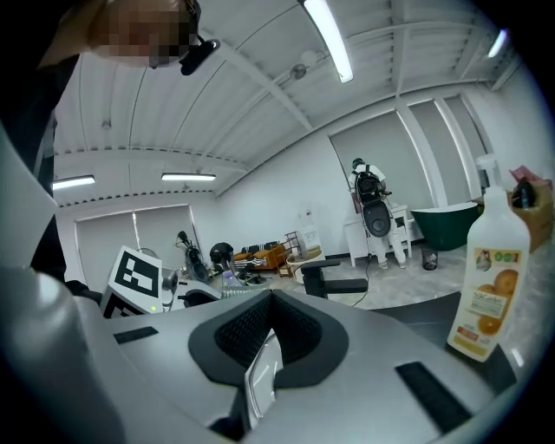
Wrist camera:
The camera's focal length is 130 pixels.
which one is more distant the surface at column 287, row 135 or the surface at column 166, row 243 the surface at column 166, row 243
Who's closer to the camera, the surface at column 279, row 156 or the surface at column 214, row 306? the surface at column 214, row 306
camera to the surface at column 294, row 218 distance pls 2.91m
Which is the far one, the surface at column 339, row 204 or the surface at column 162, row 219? the surface at column 162, row 219
